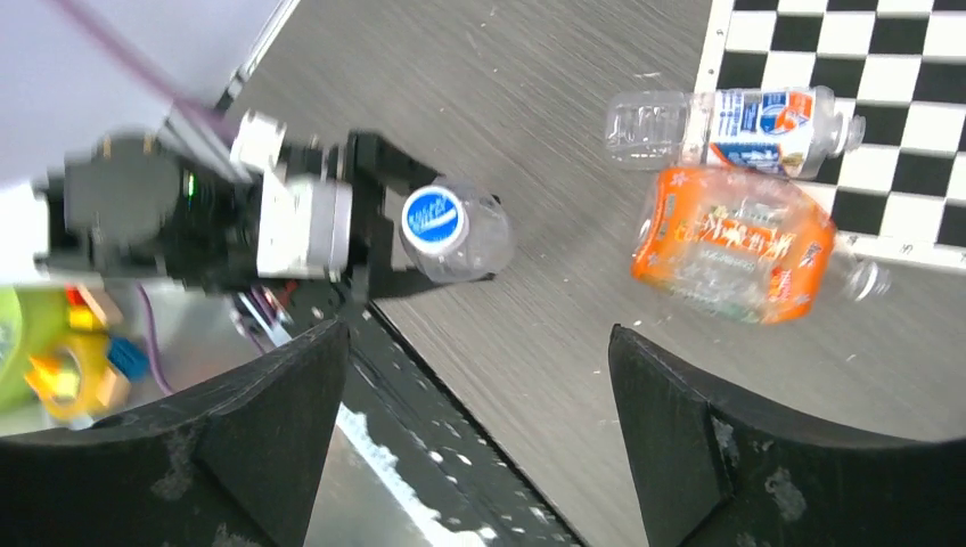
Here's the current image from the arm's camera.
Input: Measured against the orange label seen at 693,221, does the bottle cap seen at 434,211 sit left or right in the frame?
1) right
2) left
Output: 2
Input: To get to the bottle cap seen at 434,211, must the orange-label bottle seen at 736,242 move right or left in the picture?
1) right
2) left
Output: 2
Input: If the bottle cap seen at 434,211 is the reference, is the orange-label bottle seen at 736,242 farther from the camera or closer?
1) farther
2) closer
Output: 1
